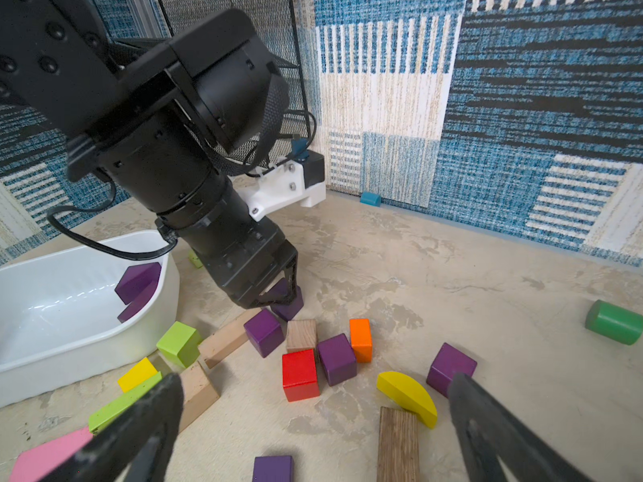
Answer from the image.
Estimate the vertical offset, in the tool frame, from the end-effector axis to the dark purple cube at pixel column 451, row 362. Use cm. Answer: Down 10.9 cm
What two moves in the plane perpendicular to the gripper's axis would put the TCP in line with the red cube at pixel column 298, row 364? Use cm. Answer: Left 1.9 cm, then down 12.1 cm
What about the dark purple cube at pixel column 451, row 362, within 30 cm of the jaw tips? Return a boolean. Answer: True
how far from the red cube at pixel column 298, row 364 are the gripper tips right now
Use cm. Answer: Around 16.7 cm
